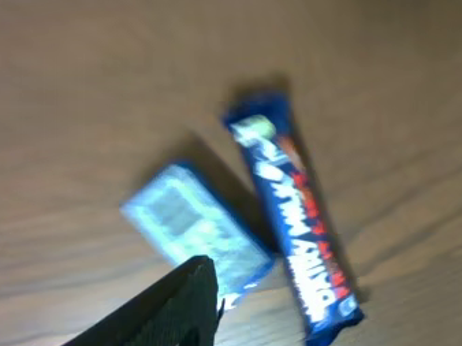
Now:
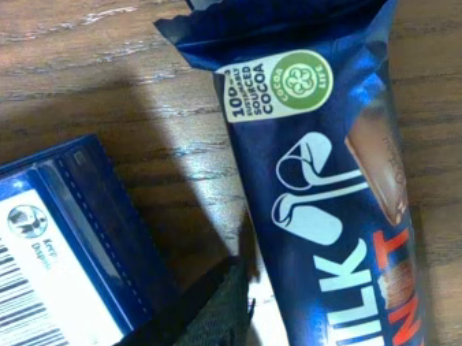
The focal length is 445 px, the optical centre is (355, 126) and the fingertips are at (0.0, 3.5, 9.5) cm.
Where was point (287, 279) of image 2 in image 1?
[266, 194]
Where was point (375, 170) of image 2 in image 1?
[291, 154]
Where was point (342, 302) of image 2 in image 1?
[285, 200]
